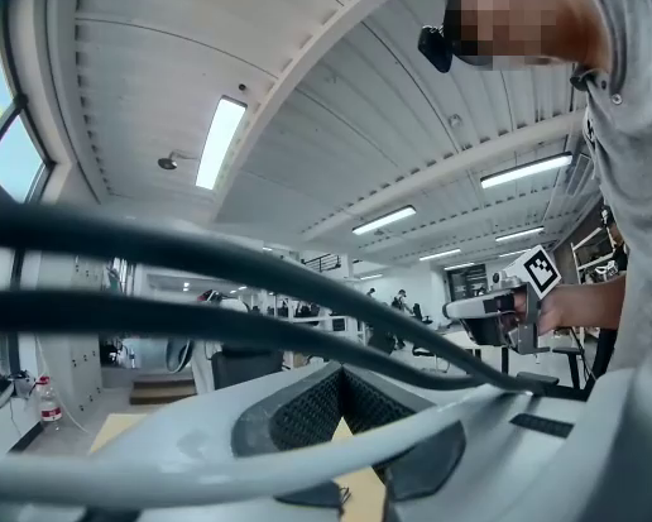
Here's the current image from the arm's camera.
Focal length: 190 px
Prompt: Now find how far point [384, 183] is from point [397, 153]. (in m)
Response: 0.596 meters.

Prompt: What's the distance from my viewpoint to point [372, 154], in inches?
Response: 79.0 inches.

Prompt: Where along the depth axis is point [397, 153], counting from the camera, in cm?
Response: 196.3 centimeters.

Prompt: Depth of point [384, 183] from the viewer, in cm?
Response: 254.0 centimeters.

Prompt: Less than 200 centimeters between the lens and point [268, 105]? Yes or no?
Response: Yes.

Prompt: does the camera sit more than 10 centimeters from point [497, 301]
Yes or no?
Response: Yes.

